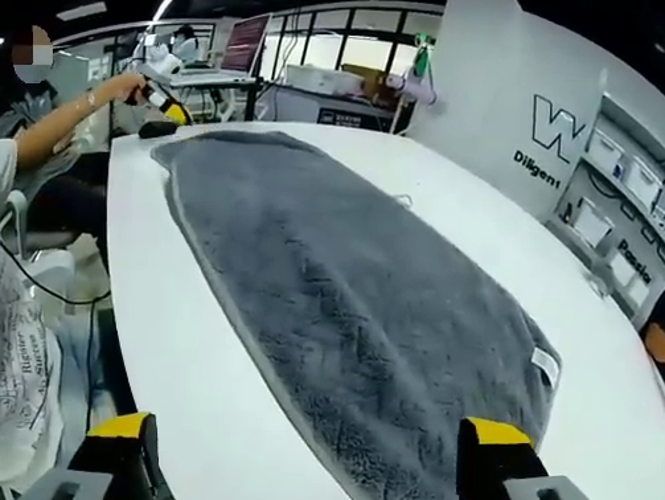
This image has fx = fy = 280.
1. Depth to the surface at x=373, y=147, please. I need it in inches.
31.4
2. Checking: how far is the surface at x=192, y=332 from the surface at x=204, y=427, in inches?
3.0
3. In this picture, how far from the camera is the surface at x=415, y=492, in inches?
4.6
4. distance camera the surface at x=343, y=61
I need it in inches.
146.1
5. How much distance separates the camera from the surface at x=204, y=427, in inches?
5.1
6. For this image, determine the depth of the surface at x=192, y=332. I need it in inches.
7.2
7. what is distance of the surface at x=517, y=123 to the camera
I need it in inches.
77.2
